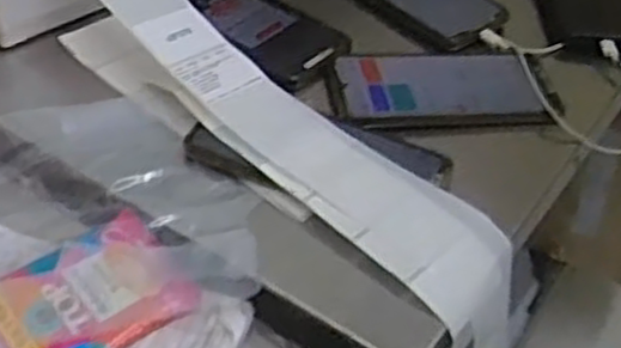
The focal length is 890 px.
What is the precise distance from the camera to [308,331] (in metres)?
0.536

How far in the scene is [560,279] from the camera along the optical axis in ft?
4.638

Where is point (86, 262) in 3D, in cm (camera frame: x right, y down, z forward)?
(-13.3, 5.2, 54.2)

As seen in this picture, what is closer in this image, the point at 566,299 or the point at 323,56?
the point at 323,56

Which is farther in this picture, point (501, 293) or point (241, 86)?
point (241, 86)

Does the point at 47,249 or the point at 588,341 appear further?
the point at 588,341

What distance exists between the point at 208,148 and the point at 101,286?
0.403ft

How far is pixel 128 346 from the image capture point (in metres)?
0.513

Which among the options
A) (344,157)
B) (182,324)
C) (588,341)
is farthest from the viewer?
(588,341)

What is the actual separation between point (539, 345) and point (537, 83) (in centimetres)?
81.4

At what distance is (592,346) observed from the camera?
1361mm

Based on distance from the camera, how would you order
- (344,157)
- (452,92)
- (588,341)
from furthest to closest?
(588,341), (452,92), (344,157)

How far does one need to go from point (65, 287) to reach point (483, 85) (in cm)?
33.3

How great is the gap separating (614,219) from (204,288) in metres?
0.899

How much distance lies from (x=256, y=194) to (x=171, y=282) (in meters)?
0.087

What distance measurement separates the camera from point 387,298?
54.0 centimetres

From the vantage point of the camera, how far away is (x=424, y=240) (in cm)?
54.9

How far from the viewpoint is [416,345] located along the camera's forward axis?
0.531m

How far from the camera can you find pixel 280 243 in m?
0.580

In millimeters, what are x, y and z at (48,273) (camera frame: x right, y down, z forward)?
(-152, 57, 533)

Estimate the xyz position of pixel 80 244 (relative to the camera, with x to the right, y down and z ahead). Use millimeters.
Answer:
(-139, 42, 553)

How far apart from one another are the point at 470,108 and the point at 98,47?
0.285m

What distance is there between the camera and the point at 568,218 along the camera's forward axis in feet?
4.325
